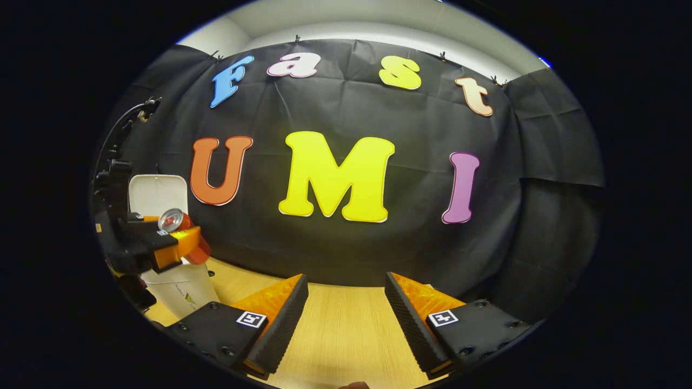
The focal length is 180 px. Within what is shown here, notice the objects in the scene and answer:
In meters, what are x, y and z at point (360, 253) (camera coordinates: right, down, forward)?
(0.051, 0.231, 0.619)

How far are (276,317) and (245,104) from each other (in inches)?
35.20

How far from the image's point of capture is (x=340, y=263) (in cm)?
63.6

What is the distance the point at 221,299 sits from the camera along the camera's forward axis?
1.310ft

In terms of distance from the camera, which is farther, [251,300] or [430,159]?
[430,159]

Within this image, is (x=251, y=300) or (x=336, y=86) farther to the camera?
(x=336, y=86)

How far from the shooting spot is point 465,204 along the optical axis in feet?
1.91

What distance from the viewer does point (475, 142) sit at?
56.6cm

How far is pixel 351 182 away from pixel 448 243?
19.54 inches

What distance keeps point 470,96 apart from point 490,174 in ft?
1.50

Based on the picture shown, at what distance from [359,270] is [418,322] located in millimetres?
633

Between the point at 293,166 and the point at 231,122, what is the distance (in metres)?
0.44

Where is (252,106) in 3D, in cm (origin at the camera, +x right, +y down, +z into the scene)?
(-43.0, -48.3, 58.8)

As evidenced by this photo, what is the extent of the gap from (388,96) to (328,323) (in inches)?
38.36

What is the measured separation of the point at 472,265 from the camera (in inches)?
24.77

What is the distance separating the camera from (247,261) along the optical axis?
63.4 centimetres

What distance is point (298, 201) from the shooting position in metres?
0.59

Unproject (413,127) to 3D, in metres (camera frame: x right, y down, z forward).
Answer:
(0.257, -0.316, 0.579)

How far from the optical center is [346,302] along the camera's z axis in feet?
1.79

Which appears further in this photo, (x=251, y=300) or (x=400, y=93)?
(x=400, y=93)

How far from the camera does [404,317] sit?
8.3cm
